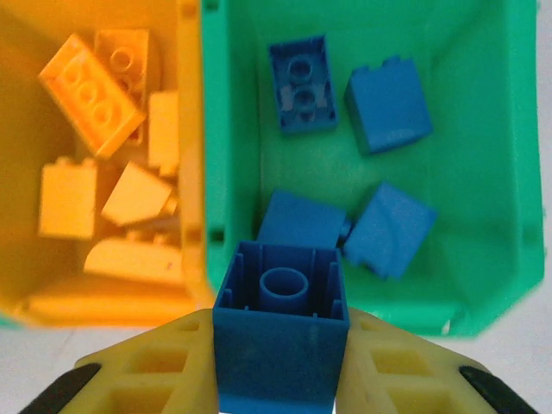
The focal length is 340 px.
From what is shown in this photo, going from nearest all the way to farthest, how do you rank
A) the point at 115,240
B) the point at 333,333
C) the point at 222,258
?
1. the point at 333,333
2. the point at 222,258
3. the point at 115,240

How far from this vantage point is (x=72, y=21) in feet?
0.59

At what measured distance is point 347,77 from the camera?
0.20 m

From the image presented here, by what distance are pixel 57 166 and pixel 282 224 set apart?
0.13 metres

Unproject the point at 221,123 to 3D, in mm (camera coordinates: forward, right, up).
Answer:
(128, -20, 31)

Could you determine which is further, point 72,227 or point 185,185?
point 72,227

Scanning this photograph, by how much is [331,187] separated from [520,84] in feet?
0.33

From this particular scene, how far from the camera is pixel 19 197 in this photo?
176mm

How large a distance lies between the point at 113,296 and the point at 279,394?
0.402 ft

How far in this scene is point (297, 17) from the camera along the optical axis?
182mm

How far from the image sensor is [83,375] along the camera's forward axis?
6.0cm

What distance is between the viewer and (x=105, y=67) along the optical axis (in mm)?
185

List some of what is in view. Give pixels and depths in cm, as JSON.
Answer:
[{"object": "orange bin", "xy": [21, 216], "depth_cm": 17.8}, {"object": "blue brick", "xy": [280, 302], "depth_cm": 8.5}]

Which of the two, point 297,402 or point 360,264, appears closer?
point 297,402

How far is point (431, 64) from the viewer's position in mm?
188

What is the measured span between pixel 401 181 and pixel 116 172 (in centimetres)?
16.3

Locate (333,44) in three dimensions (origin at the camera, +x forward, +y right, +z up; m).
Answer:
(0.197, 0.035, 0.095)

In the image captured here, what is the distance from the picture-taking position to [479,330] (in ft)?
0.50
